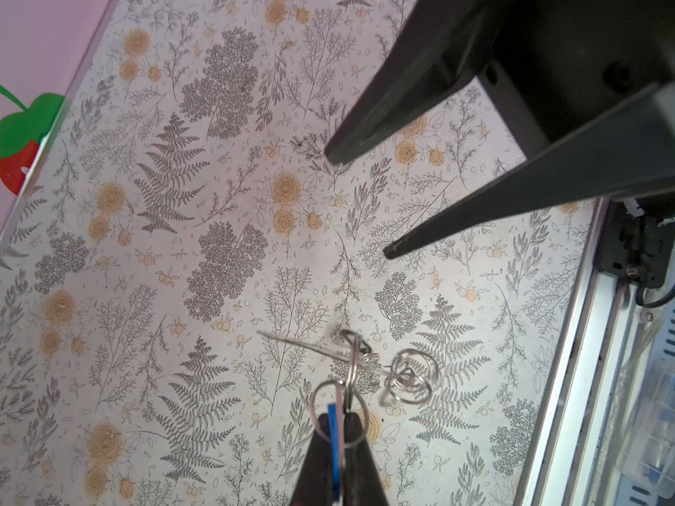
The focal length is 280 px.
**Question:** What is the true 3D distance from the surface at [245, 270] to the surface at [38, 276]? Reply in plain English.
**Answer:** About 281 millimeters.

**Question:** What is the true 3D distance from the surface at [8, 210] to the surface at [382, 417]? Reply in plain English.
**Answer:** About 572 millimeters.

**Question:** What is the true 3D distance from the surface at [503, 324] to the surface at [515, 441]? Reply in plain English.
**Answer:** About 122 millimeters.

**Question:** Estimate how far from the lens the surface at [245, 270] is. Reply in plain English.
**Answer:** Its depth is about 360 millimeters.

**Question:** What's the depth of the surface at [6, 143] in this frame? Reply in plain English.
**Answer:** Looks like 393 millimeters.

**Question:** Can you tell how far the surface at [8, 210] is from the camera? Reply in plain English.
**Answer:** I'd estimate 404 millimeters.

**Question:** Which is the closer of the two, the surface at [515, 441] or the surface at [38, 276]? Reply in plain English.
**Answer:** the surface at [515, 441]

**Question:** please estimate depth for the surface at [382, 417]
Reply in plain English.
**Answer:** It's about 324 millimeters away.

